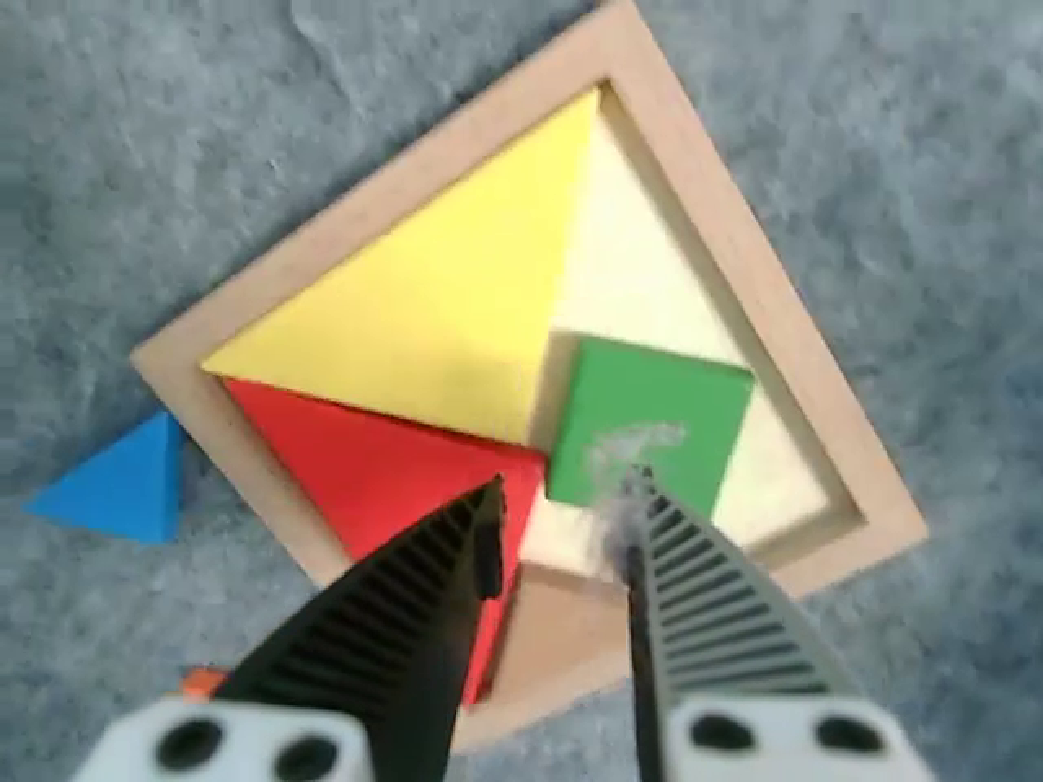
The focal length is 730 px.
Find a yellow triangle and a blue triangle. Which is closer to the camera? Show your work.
Yellow triangle: pixel (442, 311), depth ≈ 14.4 cm
Blue triangle: pixel (123, 486), depth ≈ 16.4 cm
Depths: 14.4 < 16.4
Answer: yellow triangle
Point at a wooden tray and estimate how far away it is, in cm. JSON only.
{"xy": [770, 311], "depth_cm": 14.0}
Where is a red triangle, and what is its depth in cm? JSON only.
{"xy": [367, 465], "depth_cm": 15.7}
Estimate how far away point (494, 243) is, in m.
0.139
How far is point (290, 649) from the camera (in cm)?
8.8
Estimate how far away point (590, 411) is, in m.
0.148
